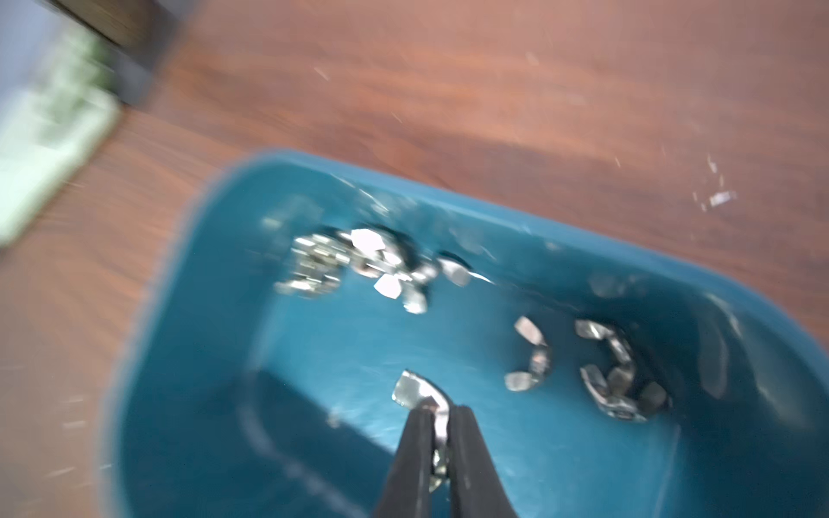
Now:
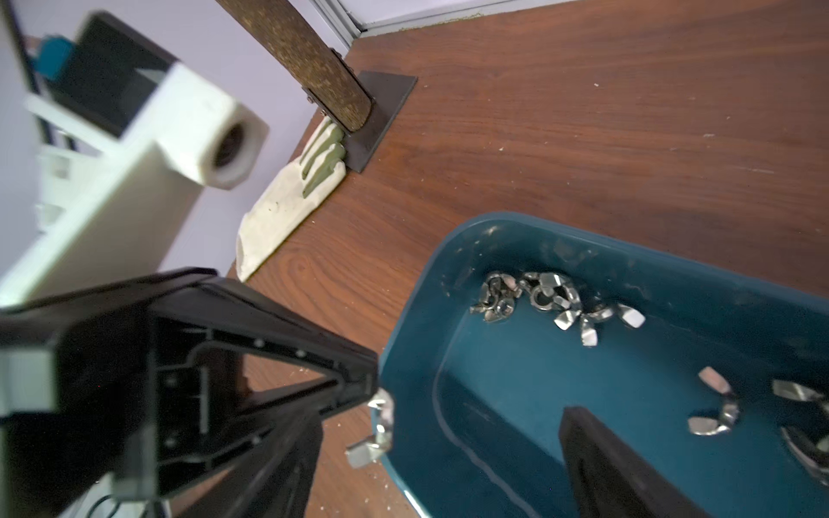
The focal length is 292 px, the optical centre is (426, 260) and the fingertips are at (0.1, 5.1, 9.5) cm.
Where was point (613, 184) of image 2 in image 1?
[442, 117]
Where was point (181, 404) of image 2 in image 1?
out of view
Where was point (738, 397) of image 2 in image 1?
[548, 345]
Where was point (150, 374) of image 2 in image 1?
out of view
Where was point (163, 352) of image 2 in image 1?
out of view
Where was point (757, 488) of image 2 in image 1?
[560, 433]
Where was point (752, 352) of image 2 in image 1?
[560, 296]
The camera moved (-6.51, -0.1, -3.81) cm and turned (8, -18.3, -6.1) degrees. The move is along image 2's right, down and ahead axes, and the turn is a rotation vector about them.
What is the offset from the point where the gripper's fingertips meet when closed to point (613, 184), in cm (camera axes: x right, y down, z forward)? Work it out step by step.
Same point in image 1: (442, 117)
Lens distortion: small
Corrected for the turn = (442, 117) rotated by (-8, 18.3, 6.1) degrees = (551, 163)
Parallax in x = 551 - 613 = -62 px
Pixels from centre = 551 - 426 = 125 px
Depth = (focal length · move right - pixels from centre · move ahead) / parallax = (292 · (-6.51) - 125 · (-3.81)) / (-62) = (-1900.92 - (-476.25)) / (-62) = -1424.67 / (-62) = 23.0 cm
Right of the camera ≈ 14.7 cm
Down from the camera ≈ -5.6 cm
Offset = (right, down, depth) - fingertips = (14.7, -5.6, 23.0) - (0.1, 5.1, 9.5) = (14.6, -10.7, 13.5) cm
If I closed now, would that point be between the fingertips? no
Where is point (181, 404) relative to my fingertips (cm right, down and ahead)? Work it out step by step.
Same point in image 1: out of view, so can't triangulate
Depth by eye ≈ 10.1 cm
Right of the camera ≈ -8.6 cm
Down from the camera ≈ 4.7 cm
Offset = (right, down, depth) - fingertips = (-8.6, 4.7, 10.1) - (0.1, 5.1, 9.5) = (-8.7, -0.4, 0.6) cm
If I closed now, would that point be between the fingertips? no
